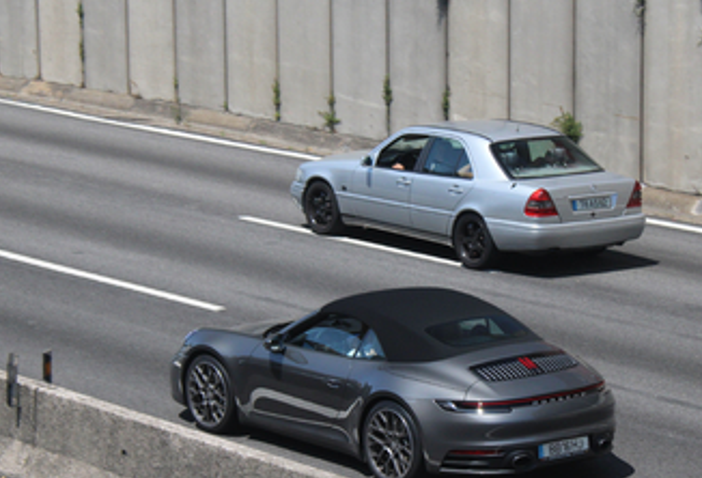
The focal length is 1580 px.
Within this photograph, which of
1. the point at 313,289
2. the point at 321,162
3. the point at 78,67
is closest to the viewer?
the point at 313,289

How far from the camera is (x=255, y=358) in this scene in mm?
12073

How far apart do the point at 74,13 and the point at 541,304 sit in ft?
55.4

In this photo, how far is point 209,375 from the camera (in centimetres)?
1244

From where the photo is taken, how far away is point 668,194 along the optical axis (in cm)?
2276

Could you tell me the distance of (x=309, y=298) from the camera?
1663 cm

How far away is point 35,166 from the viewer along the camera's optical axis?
24.2m

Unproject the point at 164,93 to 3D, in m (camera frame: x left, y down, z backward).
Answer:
(3.49, -2.72, -29.65)

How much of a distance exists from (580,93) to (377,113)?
3.94 m

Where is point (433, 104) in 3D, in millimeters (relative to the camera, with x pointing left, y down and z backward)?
(-1346, -2183, -25750)

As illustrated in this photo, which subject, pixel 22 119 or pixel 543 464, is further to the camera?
pixel 22 119

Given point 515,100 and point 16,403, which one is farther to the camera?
point 515,100

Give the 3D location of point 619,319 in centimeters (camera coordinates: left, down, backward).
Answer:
(-276, 83, -1621)

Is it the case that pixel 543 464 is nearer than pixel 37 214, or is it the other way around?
pixel 543 464

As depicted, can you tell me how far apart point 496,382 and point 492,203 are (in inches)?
287

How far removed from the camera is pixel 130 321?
51.5 feet

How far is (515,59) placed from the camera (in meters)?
24.7

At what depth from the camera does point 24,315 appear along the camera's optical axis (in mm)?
15868

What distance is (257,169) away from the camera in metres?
24.7

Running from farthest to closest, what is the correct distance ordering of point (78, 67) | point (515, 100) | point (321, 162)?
point (78, 67), point (515, 100), point (321, 162)

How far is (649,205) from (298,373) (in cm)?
1189

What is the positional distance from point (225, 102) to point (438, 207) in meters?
10.8

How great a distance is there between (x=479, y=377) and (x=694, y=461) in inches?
81.9
